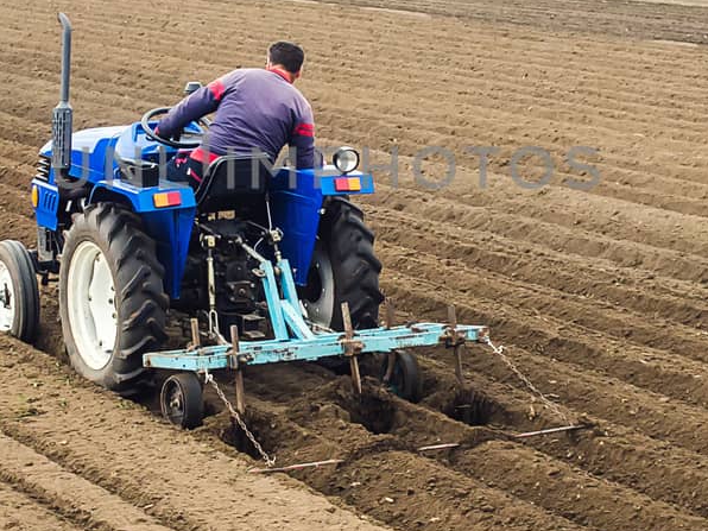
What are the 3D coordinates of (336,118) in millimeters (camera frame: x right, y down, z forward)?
(-158, -1353, 15179)

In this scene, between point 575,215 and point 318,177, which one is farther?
point 575,215

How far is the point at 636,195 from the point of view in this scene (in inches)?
462

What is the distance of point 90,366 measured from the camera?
25.1 ft

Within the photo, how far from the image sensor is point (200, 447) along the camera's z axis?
6.90m

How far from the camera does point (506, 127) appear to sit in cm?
1453

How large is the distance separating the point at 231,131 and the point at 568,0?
790 inches

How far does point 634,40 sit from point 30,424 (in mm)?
14830

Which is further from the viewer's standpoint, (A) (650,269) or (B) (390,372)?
(A) (650,269)

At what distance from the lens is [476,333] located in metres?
7.25

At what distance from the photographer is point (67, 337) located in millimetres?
7813

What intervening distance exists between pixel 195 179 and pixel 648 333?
2.65 meters

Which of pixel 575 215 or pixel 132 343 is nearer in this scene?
pixel 132 343

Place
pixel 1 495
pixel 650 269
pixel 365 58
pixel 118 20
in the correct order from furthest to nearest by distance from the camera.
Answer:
pixel 118 20 > pixel 365 58 > pixel 650 269 > pixel 1 495

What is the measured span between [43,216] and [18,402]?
1.31 meters

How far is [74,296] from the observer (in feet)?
25.4

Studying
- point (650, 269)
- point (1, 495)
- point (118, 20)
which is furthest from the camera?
point (118, 20)

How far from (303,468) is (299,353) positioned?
0.53 metres

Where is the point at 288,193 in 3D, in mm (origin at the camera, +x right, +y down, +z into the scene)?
(-296, -326, 7431)

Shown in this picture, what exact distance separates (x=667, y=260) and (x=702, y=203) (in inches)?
62.3

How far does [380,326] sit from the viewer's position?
760 cm

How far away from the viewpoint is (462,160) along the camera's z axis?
13094 mm

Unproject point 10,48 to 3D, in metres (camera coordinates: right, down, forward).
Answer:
(-4.12, -2.60, 19.66)
